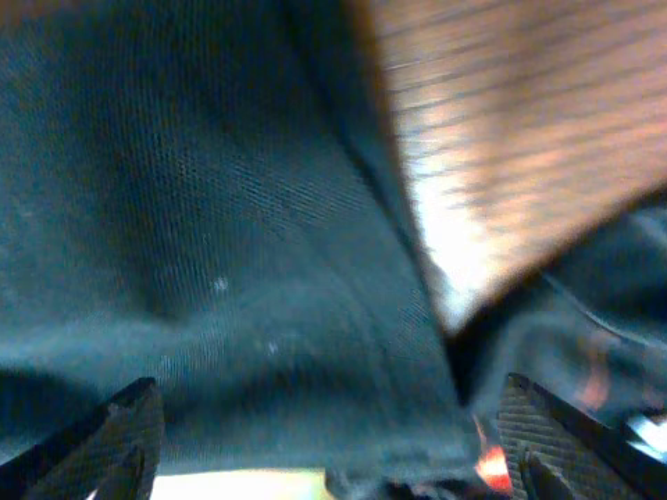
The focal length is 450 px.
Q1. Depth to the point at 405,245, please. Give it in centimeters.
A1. 11.4 cm.

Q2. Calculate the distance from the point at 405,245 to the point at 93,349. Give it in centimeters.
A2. 9.6 cm.

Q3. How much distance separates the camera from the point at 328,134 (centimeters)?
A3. 9.6 cm.

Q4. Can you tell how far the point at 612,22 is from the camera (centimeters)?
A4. 8.3 cm.

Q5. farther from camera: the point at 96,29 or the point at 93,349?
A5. The point at 93,349.

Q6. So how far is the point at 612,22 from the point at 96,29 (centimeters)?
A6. 9.5 cm.

